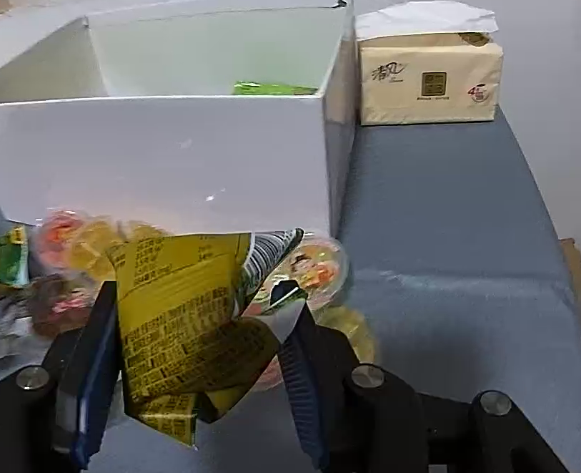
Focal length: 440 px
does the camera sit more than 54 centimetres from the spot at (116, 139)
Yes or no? no
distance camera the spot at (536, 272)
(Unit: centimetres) The depth is 26.2 centimetres.
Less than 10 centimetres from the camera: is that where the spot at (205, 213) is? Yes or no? no
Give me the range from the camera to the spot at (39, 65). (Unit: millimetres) I'd estimate 344 millimetres.
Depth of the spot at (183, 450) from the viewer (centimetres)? 20.0 centimetres.
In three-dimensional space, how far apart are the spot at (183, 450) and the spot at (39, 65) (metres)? 0.359 metres or so.
